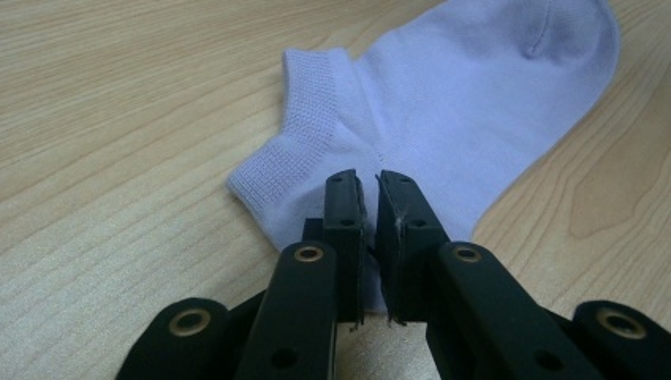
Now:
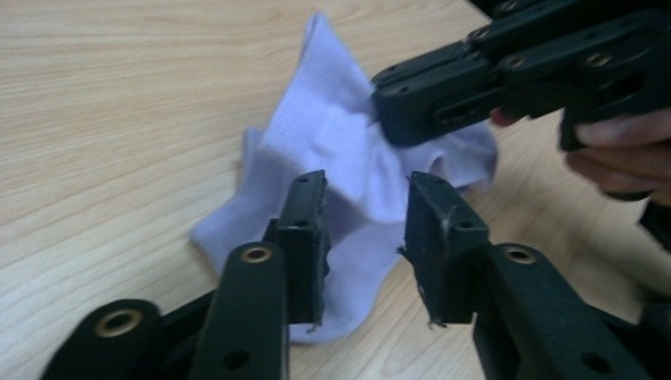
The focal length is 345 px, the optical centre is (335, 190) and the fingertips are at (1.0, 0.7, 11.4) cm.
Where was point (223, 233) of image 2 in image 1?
[264, 179]
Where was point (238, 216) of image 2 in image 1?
[280, 159]
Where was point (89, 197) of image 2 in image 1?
[109, 153]
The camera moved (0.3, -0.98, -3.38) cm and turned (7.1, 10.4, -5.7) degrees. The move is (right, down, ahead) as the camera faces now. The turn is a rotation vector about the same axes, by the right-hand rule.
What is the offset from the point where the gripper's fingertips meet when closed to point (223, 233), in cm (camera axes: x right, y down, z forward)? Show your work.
In image 1: (264, 179)
Lens distortion: small
With the camera's turn undone = (264, 179) rotated by (-7.1, -10.4, 5.7) degrees = (195, 212)
Parallax in x = 195 - 223 = -28 px
Pixels from centre = 195 - 335 = -140 px
Depth = (focal length * move right - pixels from centre * move ahead) / parallax = (345 * 0.3 - (-140) * (-3.38)) / (-28) = (103.5 - 473.2) / (-28) = -369.7 / (-28) = 13.2 cm
Right of the camera = (x - centre x) * depth / focal length = (223 - 335) * 13.2 / 345 = -4.3 cm
Down from the camera = (y - centre y) * depth / focal length = (233 - 190) * 13.2 / 345 = 1.6 cm
From the fingertips = (right, down, depth) - fingertips = (-4.3, 1.6, 13.2) - (1.0, 0.7, 11.4) = (-5.3, 0.9, 1.8) cm
Is that point where the fingertips would close? no
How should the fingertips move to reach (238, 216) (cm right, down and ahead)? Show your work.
In image 1: (280, 159)
Lens distortion: small
With the camera's turn undone = (280, 159) rotated by (-7.1, -10.4, 5.7) degrees = (215, 193)
Parallax in x = 215 - 238 = -23 px
Pixels from centre = 215 - 335 = -120 px
Depth = (focal length * move right - pixels from centre * move ahead) / parallax = (345 * 0.3 - (-120) * (-3.38)) / (-23) = (103.5 - 405.6) / (-23) = -302.1 / (-23) = 13.1 cm
Right of the camera = (x - centre x) * depth / focal length = (238 - 335) * 13.1 / 345 = -3.7 cm
Down from the camera = (y - centre y) * depth / focal length = (216 - 190) * 13.1 / 345 = 1.0 cm
From the fingertips = (right, down, depth) - fingertips = (-3.7, 1.0, 13.1) - (1.0, 0.7, 11.4) = (-4.7, 0.3, 1.7) cm
Is that point where the fingertips would close? no
